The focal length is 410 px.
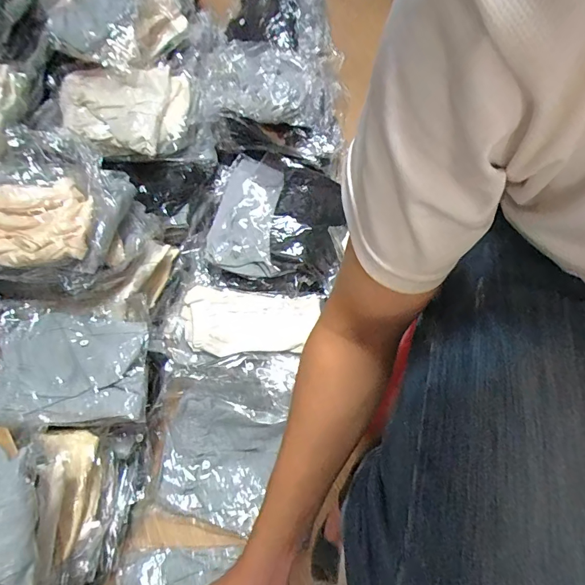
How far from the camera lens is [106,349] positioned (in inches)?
24.76

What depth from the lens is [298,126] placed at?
828 millimetres

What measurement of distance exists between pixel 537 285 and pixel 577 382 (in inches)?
3.00

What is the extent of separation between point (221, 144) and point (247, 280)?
325 mm

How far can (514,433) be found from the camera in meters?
0.253

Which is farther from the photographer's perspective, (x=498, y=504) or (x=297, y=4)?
(x=297, y=4)

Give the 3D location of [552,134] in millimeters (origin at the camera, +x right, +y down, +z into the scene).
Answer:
(120, -73, 192)

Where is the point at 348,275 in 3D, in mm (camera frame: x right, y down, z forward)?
(50, -15, 368)

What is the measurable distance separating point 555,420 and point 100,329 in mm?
614

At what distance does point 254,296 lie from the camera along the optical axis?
0.769 metres

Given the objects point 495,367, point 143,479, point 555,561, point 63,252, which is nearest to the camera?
point 555,561

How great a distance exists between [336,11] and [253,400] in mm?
1290

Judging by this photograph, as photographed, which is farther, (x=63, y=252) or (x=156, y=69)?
(x=156, y=69)

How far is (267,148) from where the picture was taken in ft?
2.873

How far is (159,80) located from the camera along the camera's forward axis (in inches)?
33.47

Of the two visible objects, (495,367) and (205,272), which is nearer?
(495,367)

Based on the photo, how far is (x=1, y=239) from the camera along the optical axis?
587mm

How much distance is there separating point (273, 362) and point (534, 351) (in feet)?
1.582

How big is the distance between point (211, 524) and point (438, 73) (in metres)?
0.699

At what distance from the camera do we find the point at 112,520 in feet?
2.010

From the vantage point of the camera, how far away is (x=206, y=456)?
69.7 cm

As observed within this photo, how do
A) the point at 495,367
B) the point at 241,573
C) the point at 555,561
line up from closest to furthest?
the point at 555,561 → the point at 495,367 → the point at 241,573

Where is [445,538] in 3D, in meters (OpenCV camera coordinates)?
(0.083, 0.134, 0.226)
